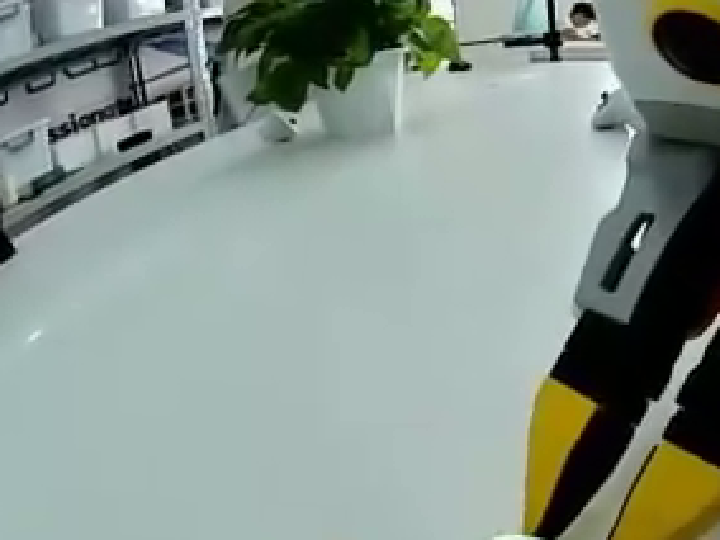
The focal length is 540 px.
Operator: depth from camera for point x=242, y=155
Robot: 88.4 cm
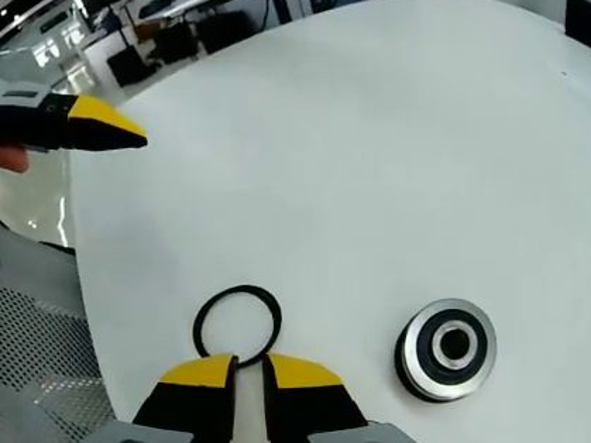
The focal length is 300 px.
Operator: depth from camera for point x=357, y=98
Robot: 25.5 cm
